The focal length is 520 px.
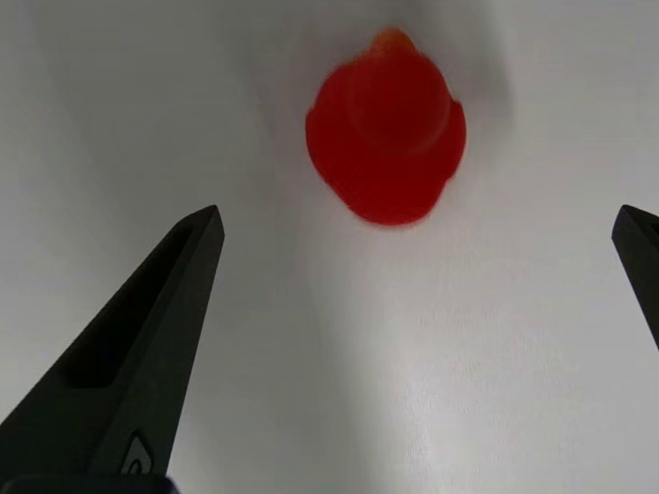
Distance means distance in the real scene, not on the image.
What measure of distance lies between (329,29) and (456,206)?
0.068 m

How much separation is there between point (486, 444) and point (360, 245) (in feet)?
0.293

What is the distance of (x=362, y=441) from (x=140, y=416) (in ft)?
0.387

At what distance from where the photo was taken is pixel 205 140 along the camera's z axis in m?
0.161

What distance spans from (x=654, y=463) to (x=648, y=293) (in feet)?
0.449

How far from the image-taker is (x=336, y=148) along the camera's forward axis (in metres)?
0.136

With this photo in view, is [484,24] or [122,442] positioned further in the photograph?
[484,24]

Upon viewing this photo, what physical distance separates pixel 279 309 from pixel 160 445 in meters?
0.086

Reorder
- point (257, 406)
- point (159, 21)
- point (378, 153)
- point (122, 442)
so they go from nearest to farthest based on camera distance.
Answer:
point (122, 442)
point (378, 153)
point (159, 21)
point (257, 406)

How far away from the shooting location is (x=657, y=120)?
0.551 feet

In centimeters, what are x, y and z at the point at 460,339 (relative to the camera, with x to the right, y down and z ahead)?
(4.6, 3.2, 17.8)

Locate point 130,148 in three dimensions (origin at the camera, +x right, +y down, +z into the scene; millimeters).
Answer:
(-58, -29, 160)

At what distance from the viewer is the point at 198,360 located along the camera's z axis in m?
0.173

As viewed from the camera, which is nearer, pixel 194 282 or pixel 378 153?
pixel 194 282

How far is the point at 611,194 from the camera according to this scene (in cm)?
17.2

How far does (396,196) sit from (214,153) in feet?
0.195

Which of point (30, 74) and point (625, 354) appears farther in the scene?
point (625, 354)

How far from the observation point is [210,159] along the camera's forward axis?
16.2cm

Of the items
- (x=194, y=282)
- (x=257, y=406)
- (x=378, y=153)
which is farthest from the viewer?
(x=257, y=406)

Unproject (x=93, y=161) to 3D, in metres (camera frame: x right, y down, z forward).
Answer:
(-0.069, -0.025, 0.160)

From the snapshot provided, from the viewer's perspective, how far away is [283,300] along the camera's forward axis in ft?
0.562

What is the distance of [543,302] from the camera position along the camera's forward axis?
0.582 feet

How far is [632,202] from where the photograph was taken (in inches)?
6.79
